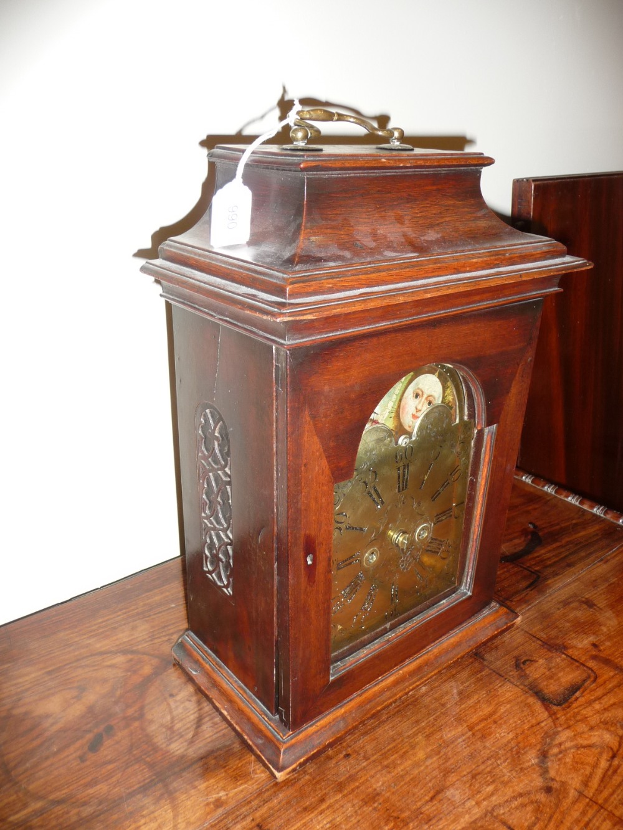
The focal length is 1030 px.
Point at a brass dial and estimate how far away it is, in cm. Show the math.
Position in the image: (401, 508)
Edges: (351, 650), (441, 366)
Size in pixels = sqrt((441 - 351)**2 + (650 - 366)**2) = 298 px
True size ~ 19.6 cm
Distance = focal length * true size / size in pixels = 1030 * 19.6 / 298 = 67.7 cm
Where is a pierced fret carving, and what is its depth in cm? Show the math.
Position in the image: (215, 496)
Edges: (210, 403), (227, 594)
Size in pixels = sqrt((227 - 210)**2 + (594 - 403)**2) = 192 px
True size ~ 12.3 cm
Distance = focal length * true size / size in pixels = 1030 * 12.3 / 192 = 66.0 cm
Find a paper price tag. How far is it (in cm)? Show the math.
Position in the image: (231, 215)
Edges: (224, 246), (237, 179)
Size in pixels = sqrt((237 - 224)**2 + (246 - 179)**2) = 68 px
True size ~ 4.0 cm
Distance = focal length * true size / size in pixels = 1030 * 4.0 / 68 = 60.6 cm
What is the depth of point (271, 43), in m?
0.745
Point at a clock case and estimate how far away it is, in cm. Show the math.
Position in the image: (311, 405)
Edges: (276, 774), (386, 151)
Size in pixels = sqrt((386 - 276)**2 + (774 - 151)**2) = 633 px
True size ~ 37.6 cm
Distance = focal length * true size / size in pixels = 1030 * 37.6 / 633 = 61.2 cm
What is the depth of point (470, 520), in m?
0.729
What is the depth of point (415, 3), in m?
0.829
